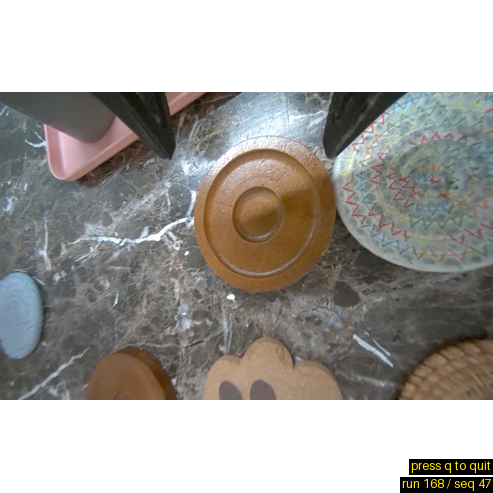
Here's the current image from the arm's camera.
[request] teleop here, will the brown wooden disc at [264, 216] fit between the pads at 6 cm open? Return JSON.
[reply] {"result": false}
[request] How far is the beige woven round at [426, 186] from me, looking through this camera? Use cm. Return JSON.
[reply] {"result_cm": 10.2}
